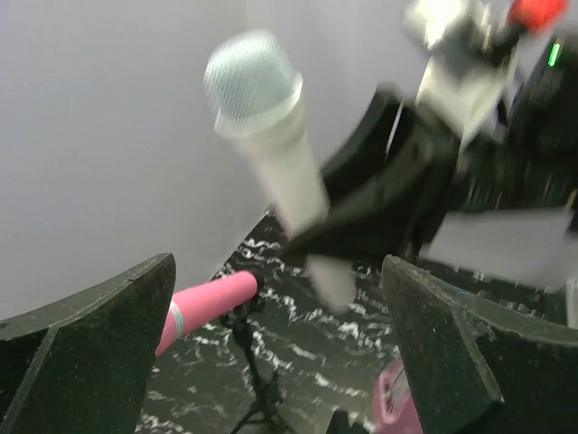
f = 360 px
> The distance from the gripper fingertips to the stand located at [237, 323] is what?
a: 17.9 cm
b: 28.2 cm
b
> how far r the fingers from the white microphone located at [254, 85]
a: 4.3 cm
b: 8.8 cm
b
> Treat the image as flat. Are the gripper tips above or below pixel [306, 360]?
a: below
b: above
b
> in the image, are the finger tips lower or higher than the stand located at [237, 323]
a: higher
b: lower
a
